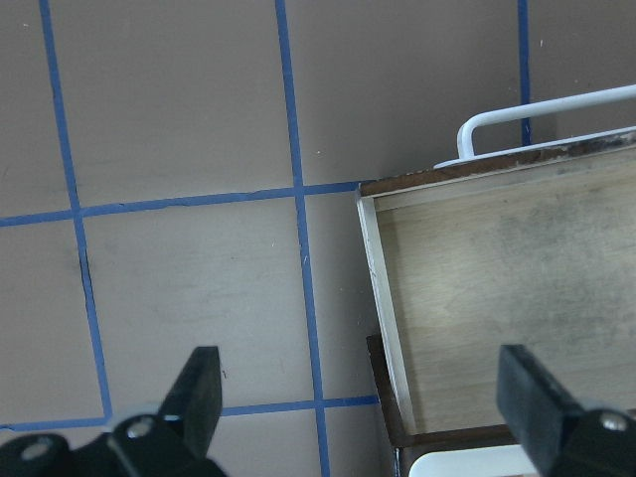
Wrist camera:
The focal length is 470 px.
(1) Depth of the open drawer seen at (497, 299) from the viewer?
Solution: 375 mm
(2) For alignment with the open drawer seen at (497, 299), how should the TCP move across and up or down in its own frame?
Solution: 122 mm right, then 56 mm down
